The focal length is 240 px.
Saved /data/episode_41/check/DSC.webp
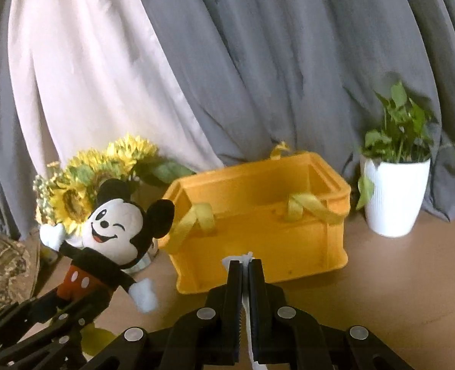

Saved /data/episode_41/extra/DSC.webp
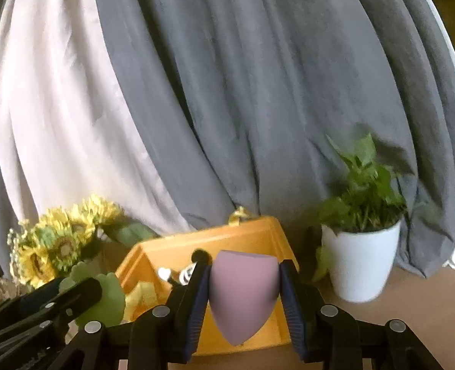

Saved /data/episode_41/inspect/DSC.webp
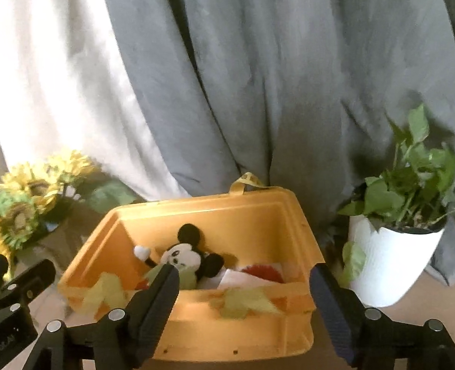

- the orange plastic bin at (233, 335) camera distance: 0.223 m
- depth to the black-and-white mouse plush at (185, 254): 0.305 m
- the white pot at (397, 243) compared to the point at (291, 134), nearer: The white pot at (397, 243)
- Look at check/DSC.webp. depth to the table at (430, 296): 0.215 m
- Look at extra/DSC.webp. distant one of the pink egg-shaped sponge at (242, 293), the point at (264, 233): The point at (264, 233)
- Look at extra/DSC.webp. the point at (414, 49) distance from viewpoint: 0.228 m
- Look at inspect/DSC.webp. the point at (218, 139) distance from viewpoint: 0.348 m
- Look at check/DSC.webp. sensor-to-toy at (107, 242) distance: 0.160 m
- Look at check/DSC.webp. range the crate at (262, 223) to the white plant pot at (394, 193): 0.231 m
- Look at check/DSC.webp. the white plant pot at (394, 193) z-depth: 0.313 m
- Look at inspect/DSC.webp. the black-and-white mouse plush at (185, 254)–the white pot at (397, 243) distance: 0.265 m
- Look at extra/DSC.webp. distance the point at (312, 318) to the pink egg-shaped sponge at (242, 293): 0.042 m
